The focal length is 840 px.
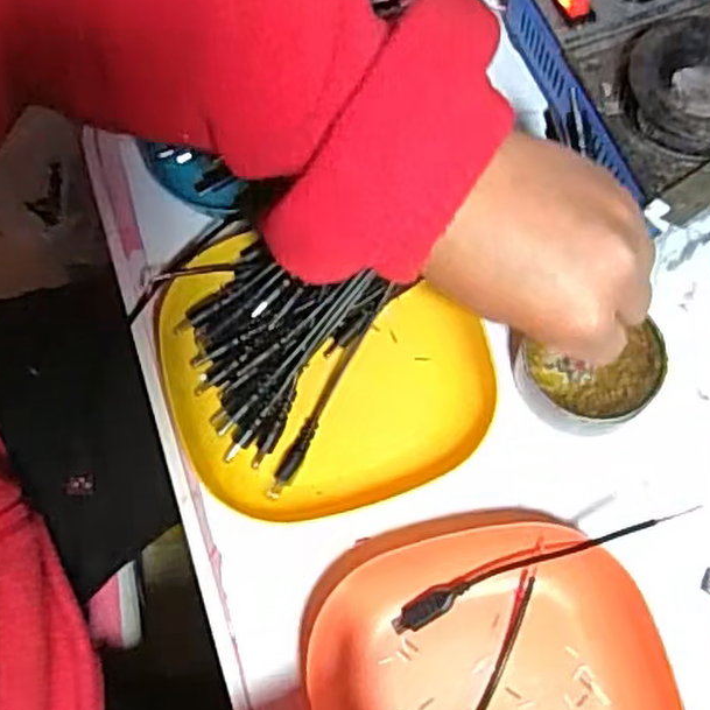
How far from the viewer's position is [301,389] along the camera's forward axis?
39.2 centimetres

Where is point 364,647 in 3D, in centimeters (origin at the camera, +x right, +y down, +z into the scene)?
(0.5, 12.1, 34.8)

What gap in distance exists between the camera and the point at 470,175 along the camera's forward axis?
0.935 feet

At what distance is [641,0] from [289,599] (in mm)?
341

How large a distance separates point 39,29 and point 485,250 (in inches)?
6.77

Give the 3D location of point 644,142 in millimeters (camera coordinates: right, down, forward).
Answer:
(137, -99, 392)

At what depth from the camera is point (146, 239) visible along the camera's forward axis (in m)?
0.43

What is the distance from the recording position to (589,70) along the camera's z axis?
41.0cm

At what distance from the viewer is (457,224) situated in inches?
11.47

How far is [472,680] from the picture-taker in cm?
35.0

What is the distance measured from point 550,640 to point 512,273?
0.16m

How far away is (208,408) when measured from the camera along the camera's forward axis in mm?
391

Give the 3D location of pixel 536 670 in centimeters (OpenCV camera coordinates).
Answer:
(7.7, 13.3, 35.0)

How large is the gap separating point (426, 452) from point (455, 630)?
78mm

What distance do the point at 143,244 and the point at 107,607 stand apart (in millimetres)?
272

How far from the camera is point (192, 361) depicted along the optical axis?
395 millimetres

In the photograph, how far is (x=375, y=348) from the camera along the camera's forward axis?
15.91 inches
